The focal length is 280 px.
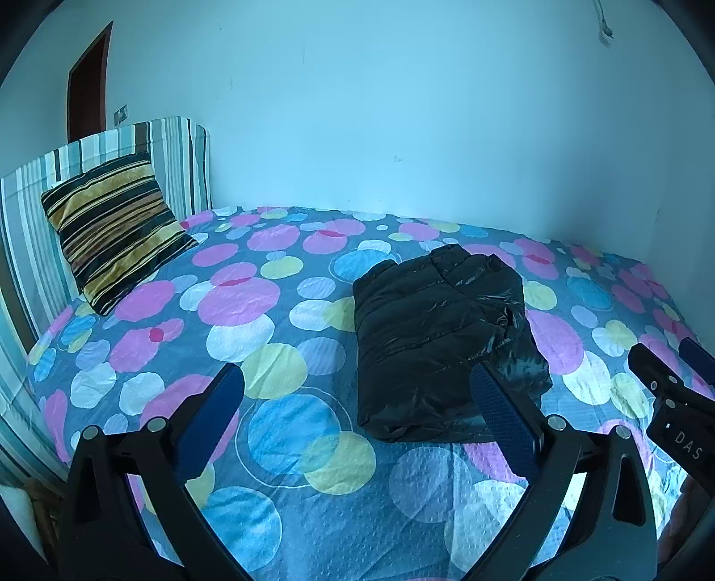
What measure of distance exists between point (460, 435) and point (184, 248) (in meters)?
0.840

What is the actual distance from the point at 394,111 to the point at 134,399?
3.088ft

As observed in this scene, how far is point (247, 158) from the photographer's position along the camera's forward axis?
90.9 centimetres

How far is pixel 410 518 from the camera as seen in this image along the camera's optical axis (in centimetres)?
18.8

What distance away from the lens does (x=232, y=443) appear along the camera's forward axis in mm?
255

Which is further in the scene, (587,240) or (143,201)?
(587,240)

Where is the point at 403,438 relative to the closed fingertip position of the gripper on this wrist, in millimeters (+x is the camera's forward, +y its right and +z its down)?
(115, 46, 115)

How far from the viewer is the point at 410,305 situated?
331mm

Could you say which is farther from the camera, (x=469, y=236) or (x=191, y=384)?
(x=469, y=236)

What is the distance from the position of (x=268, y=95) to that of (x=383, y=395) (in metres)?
0.998

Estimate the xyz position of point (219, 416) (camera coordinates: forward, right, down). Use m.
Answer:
(0.084, -0.051, 0.046)

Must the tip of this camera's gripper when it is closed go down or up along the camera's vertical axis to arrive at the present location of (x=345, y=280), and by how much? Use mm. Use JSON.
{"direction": "up", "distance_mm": 53}

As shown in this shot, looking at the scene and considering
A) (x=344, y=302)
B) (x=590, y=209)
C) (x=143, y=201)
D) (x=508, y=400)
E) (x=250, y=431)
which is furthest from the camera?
(x=590, y=209)

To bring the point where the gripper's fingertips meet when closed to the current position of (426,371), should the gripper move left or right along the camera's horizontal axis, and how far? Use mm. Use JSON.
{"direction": "right", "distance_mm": 61}

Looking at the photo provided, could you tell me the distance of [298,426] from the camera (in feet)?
0.935

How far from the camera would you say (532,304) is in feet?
1.626

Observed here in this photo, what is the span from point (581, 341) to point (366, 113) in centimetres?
84.1

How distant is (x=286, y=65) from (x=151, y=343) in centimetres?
92.2

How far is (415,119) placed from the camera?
72.0 cm

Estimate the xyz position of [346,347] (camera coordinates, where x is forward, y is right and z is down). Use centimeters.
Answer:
(41.1, -1.7, 8.8)

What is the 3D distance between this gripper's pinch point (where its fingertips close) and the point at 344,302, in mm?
377

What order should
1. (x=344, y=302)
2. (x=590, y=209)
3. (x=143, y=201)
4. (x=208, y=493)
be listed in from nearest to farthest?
1. (x=208, y=493)
2. (x=344, y=302)
3. (x=143, y=201)
4. (x=590, y=209)

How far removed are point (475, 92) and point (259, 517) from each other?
1.026 metres

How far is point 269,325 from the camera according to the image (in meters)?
0.444

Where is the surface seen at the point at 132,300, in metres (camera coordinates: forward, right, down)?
(0.494, -0.538, 0.027)

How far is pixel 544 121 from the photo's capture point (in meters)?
0.596

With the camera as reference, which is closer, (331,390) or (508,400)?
(508,400)
